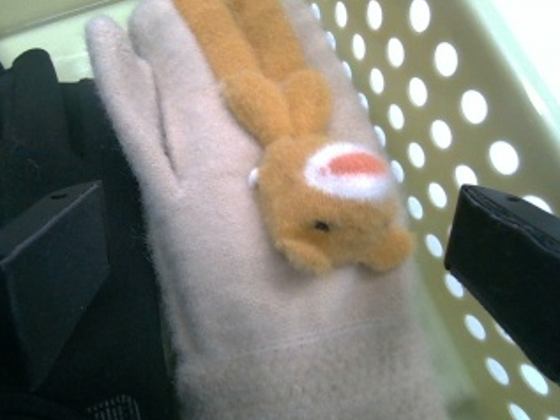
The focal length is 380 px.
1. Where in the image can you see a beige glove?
(234, 290)
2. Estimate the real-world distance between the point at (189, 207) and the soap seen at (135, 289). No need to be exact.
soap not visible
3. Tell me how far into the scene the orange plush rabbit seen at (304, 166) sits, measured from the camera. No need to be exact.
about 10 centimetres
